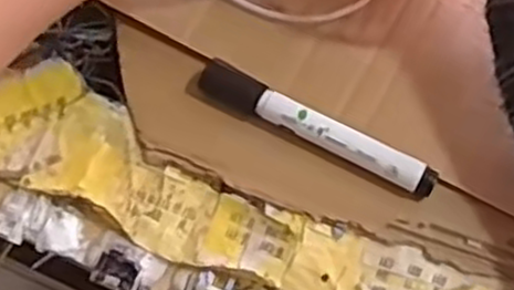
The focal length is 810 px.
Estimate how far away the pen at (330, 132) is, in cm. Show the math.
Edges: (199, 74), (432, 190)
Real size parallel to the image plane ≈ 13.6 cm
Size in the image = √((432 - 199)² + (190 - 74)²) = 260 px
Distance from the camera = focal length · real size / size in the image = 810 · 13.6 / 260 = 42.4 cm
